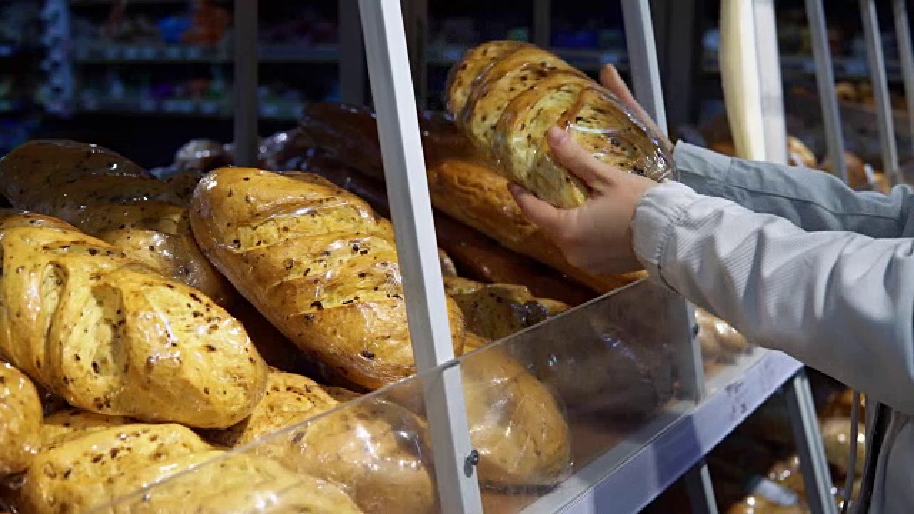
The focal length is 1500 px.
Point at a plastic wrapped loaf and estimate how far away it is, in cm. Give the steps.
Position in the image: (544, 102)
Opposite edges: (450, 73), (670, 176)
Span in the image = √((670 - 450)² + (176 - 73)²) = 243 px
True span ≈ 23.9 cm
Distance = focal length × true span / span in the image = 1500 × 23.9 / 243 = 147.5 cm
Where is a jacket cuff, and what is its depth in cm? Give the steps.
Position in the image: (659, 224)
Opposite edges: (644, 269), (671, 183)
Span in the image = √((671 - 644)² + (269 - 183)²) = 90 px
True span ≈ 7.8 cm
Distance = focal length × true span / span in the image = 1500 × 7.8 / 90 = 130.0 cm
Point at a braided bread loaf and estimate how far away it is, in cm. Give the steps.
Position in the image: (313, 269)
Opposite edges: (207, 174), (413, 360)
Span in the image = √((413 - 207)² + (360 - 174)²) = 278 px
True span ≈ 24.9 cm
Distance = focal length × true span / span in the image = 1500 × 24.9 / 278 = 134.4 cm
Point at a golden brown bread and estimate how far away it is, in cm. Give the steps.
Position in the image: (452, 196)
Opposite edges: (312, 107), (609, 290)
Span in the image = √((609 - 312)² + (290 - 107)²) = 349 px
True span ≈ 38.2 cm
Distance = focal length × true span / span in the image = 1500 × 38.2 / 349 = 164.2 cm
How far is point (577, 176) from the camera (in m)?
1.374
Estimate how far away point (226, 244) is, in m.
1.366
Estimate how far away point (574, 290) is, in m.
1.641
